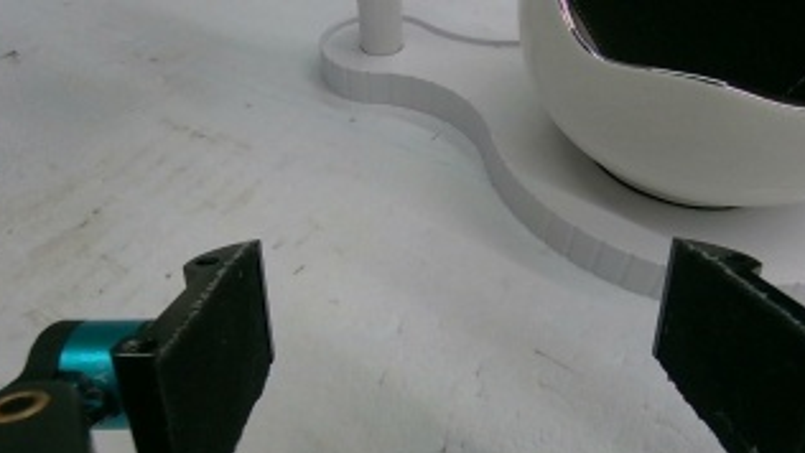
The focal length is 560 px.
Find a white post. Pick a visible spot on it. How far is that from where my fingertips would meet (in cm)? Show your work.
Where the fingertips would meet: pixel (463, 337), depth: about 11.2 cm
White post: pixel (373, 44), depth: about 24.9 cm
Ahead = object depth - fingertip depth = 24.9 - 11.2 = 13.7 cm
Right of the fingertips: about -3.0 cm
Down from the fingertips: about -12.4 cm
Total distance = sqrt(ahead^2 + right^2 + down^2) = sqrt(13.7^2 + (-3.0)^2 + (-12.4)^2) = 18.7 cm
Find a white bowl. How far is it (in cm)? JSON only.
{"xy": [712, 146], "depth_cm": 14.2}
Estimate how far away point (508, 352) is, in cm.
16.9
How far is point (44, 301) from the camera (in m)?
0.181
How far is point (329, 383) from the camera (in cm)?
16.2
